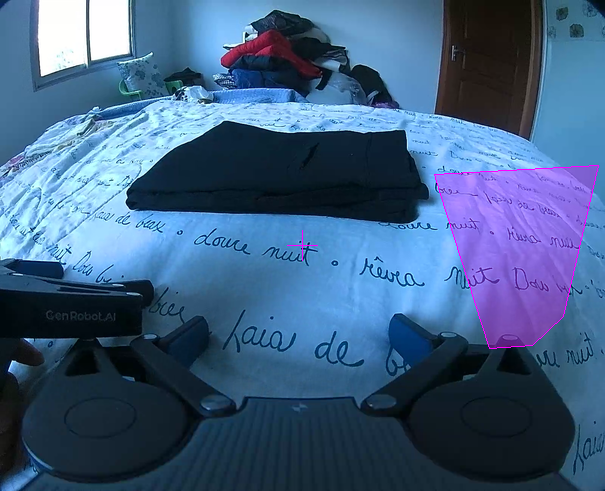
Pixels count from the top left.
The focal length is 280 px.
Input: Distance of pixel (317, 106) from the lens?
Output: 60 cm
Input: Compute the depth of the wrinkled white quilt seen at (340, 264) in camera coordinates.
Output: 18 cm
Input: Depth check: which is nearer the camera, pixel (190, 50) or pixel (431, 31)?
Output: pixel (431, 31)
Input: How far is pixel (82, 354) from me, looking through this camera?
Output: 7 cm
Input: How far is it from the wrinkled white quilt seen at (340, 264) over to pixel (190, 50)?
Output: 304 cm
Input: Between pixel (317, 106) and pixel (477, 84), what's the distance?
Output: 199 cm
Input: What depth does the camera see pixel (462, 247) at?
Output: 18 cm
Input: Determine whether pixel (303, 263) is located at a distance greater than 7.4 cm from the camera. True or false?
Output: true
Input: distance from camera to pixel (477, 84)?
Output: 162 cm
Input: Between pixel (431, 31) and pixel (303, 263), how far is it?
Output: 247 cm
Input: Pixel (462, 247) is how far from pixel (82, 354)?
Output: 22 cm
